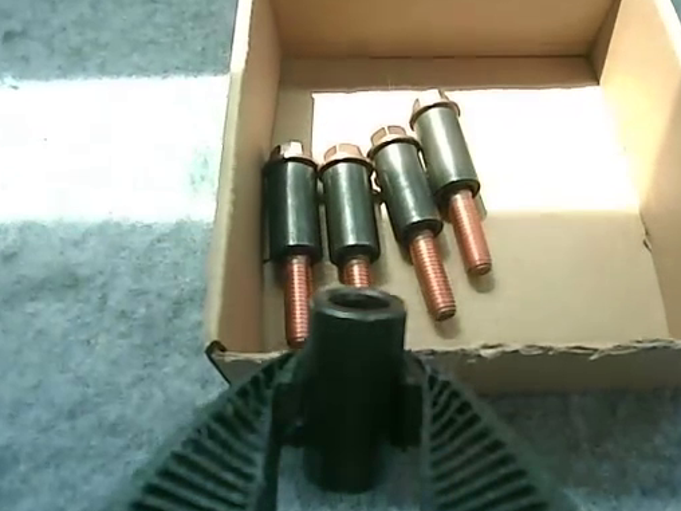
(1) Given the point at (31, 314) and the black sleeve at (355, 333), return the one closer to the camera. Answer in a sentence.
Solution: The nearer one is the black sleeve at (355, 333).
(2) I'm checking: the point at (669, 268) further than 500 mm from the camera? Write 1 for yes and 0 for no.
Solution: 0
(3) Which of the two, the point at (182, 486) or the point at (343, 453), is further from the camera? Answer in a sentence.
Solution: The point at (343, 453) lies farther out.
